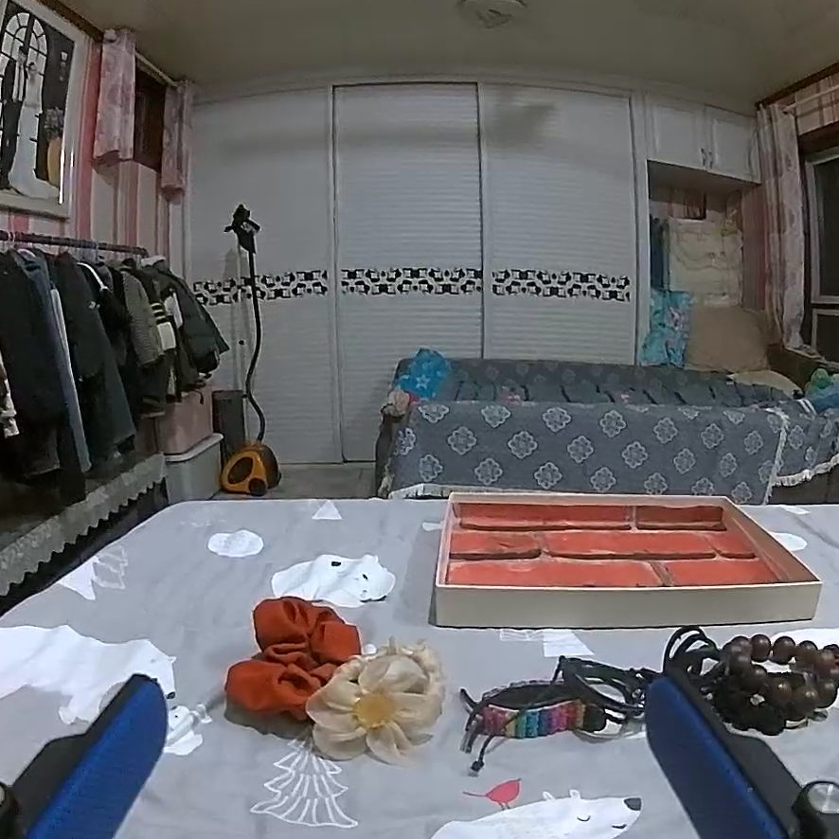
So in this shot, is the orange scrunchie at x=304, y=641 right or left of the red-lined tray at x=520, y=560?
Left.
To bring the cream flower scrunchie at x=383, y=701 to the red-lined tray at x=520, y=560, should the robot move it toward the left or the right side of the image?
Right.
From where the camera sits, is the orange scrunchie at x=304, y=641 closer or farther than the red-lined tray at x=520, y=560?
Closer.
To get the cream flower scrunchie at x=383, y=701 over to the red-lined tray at x=520, y=560, would it have to move closer to the camera or farther from the camera?
Farther.
